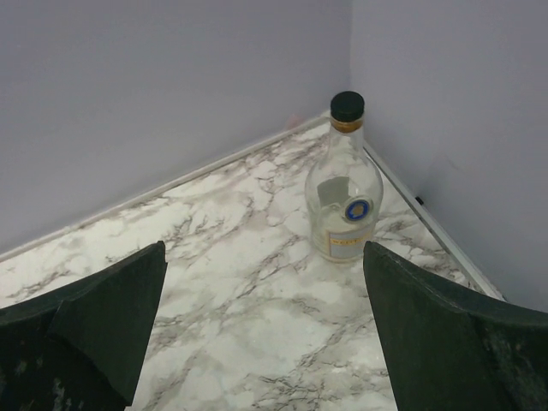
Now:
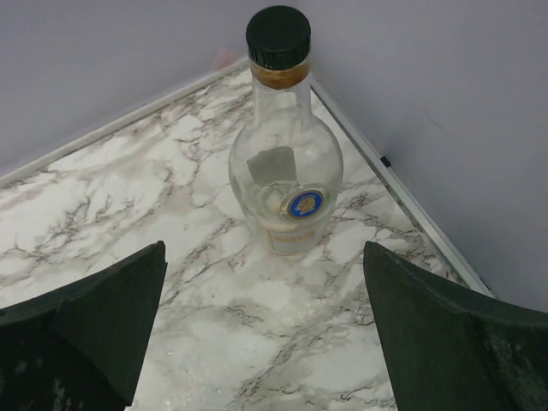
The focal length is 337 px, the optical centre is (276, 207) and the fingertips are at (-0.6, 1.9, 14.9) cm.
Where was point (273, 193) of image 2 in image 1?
[332, 211]
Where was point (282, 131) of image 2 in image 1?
[342, 164]
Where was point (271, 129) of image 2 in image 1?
[335, 163]
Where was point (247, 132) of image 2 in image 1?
[320, 164]
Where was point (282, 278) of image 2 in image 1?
[334, 280]
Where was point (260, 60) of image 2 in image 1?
[337, 116]
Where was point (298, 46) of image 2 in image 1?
[357, 111]
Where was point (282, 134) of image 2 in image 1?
[342, 167]
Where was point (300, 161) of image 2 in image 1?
[353, 186]
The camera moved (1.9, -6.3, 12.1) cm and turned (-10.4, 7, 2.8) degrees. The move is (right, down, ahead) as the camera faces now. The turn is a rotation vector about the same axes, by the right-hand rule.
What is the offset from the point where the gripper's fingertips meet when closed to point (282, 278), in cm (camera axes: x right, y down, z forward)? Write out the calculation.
Match in image 1: (334, 280)
Lens distortion: small
Without the rotation = (334, 280) rotated by (10.4, -7, -2.8) degrees = (293, 215)
Disparity in y = 215 − 278 = -63 px
Pixels from centre = 215 − 207 = 8 px
Depth = (focal length × move down − pixels from centre × move ahead) / disparity = (337 × (-6.3) − 8 × 12.1) / (-63) = (-2123.1 − 96.8) / (-63) = -2219.9 / (-63) = 35.2 cm
Right of the camera = (x − centre x) × depth / focal length = (282 − 276) × 35.2 / 337 = 0.6 cm
Down from the camera = (y − centre y) × depth / focal length = (278 − 207) × 35.2 / 337 = 7.4 cm
From the fingertips = (right, down, depth) − fingertips = (0.6, 7.4, 35.2) − (-0.6, 1.9, 14.9) = (1.2, 5.5, 20.3) cm
Is that point where the fingertips would close? no
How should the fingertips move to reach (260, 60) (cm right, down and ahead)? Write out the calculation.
Match in image 1: (337, 116)
Lens distortion: small
Without the rotation = (337, 116) rotated by (10.4, -7, -2.8) degrees = (292, 46)
Disparity in x = 292 − 260 = 32 px
Pixels from centre = 292 − 276 = 16 px
Depth = (focal length × move right − pixels from centre × move ahead) / disparity = (337 × 1.9 − 16 × 12.1) / 32 = (640.3 − 193.6) / 32 = 446.7 / 32 = 14.0 cm
Right of the camera = (x − centre x) × depth / focal length = (260 − 276) × 14.0 / 337 = -0.7 cm
Down from the camera = (y − centre y) × depth / focal length = (60 − 207) × 14.0 / 337 = -6.1 cm
From the fingertips = (right, down, depth) − fingertips = (-0.7, -6.1, 14.0) − (-0.6, 1.9, 14.9) = (-0.1, -8.0, -0.9) cm
Is that point where the fingertips would close? no
